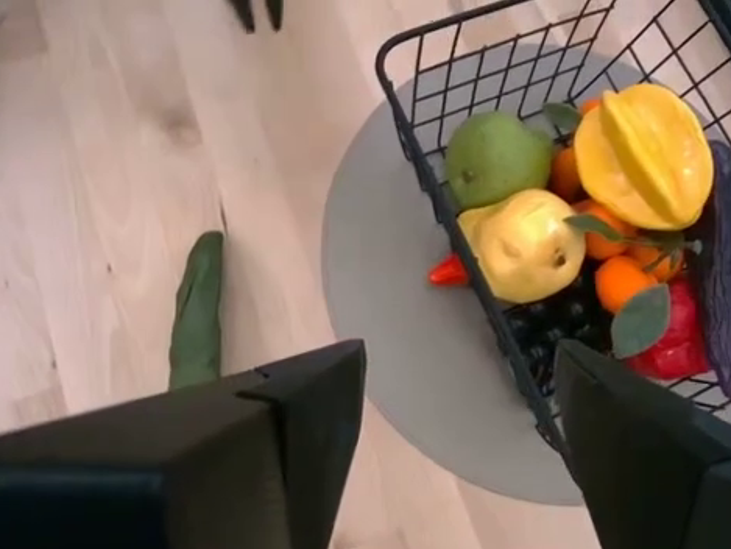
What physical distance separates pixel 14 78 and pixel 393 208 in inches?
12.62

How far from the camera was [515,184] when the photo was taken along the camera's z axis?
336 millimetres

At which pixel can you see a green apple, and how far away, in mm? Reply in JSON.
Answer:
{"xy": [501, 158], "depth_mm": 335}

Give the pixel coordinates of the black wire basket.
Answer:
(410,105)

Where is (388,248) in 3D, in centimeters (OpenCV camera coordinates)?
(1.9, -2.0, 39.7)

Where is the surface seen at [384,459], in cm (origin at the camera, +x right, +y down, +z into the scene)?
(1.4, 13.2, 36.1)

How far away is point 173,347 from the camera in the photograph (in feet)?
1.14

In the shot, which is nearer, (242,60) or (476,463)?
(476,463)

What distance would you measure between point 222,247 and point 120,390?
0.12 m

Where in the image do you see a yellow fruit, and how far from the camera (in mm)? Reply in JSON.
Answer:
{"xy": [642, 153], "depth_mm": 281}

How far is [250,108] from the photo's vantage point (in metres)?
0.42

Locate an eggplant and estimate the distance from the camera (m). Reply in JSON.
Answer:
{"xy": [727, 264], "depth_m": 0.296}

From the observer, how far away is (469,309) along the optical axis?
385mm

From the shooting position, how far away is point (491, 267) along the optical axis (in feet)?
0.99

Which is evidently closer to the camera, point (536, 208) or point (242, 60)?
point (536, 208)

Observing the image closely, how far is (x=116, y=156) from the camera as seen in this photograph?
41.4 cm

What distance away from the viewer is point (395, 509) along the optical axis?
351mm

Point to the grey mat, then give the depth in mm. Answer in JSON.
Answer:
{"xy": [377, 309], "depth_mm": 386}

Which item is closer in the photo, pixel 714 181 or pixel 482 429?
pixel 714 181

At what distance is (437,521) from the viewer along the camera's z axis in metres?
0.35

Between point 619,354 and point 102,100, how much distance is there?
43.2 cm

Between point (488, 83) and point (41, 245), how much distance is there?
0.38 metres
